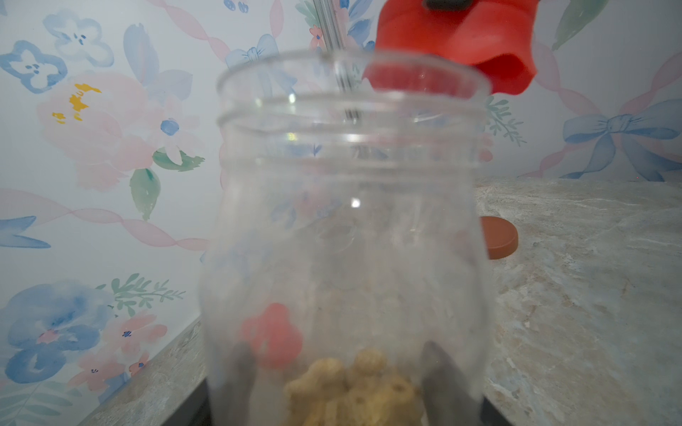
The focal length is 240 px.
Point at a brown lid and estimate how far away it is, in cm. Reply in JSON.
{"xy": [501, 234], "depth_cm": 38.2}
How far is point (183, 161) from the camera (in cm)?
48.4
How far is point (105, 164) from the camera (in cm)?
40.6
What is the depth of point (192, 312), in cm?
52.9
